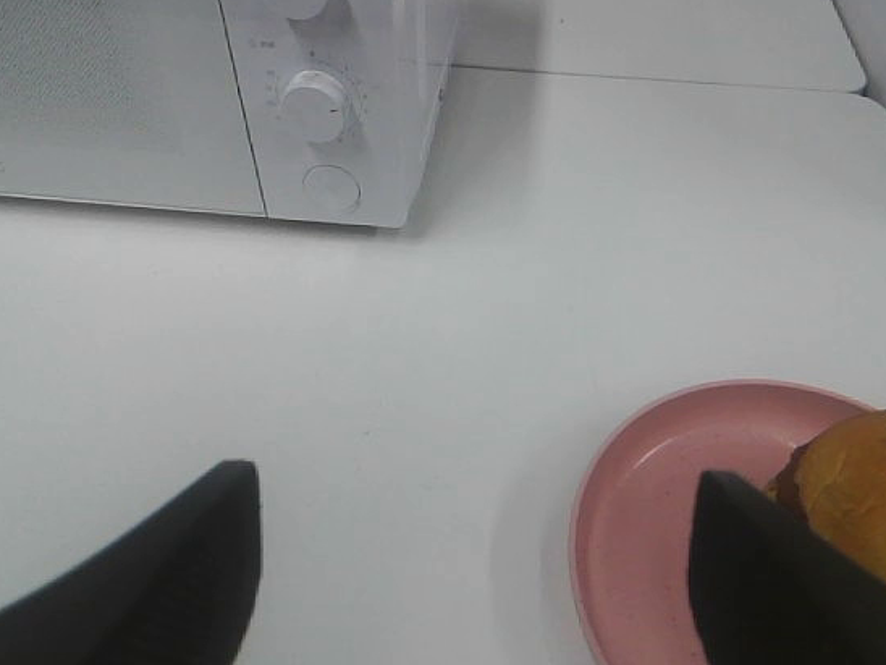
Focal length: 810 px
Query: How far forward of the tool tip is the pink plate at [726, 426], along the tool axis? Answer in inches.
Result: 10.8
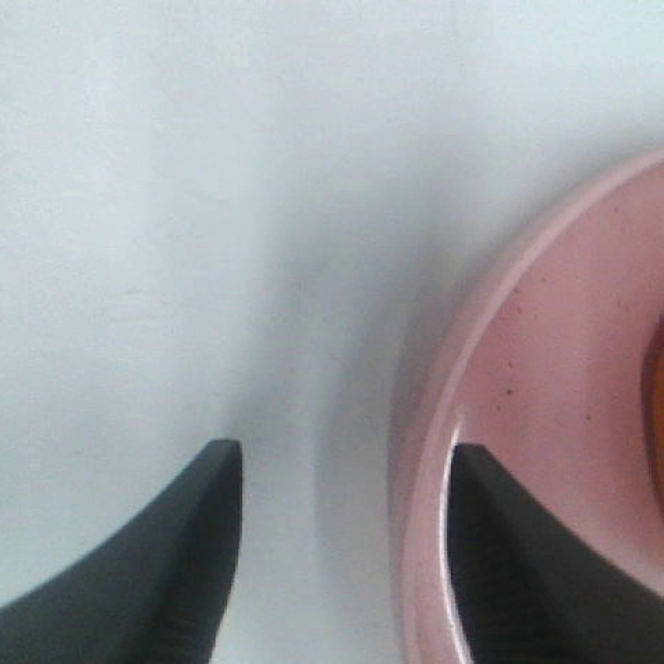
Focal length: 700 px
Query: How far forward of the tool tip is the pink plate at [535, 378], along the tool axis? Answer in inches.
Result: 2.4
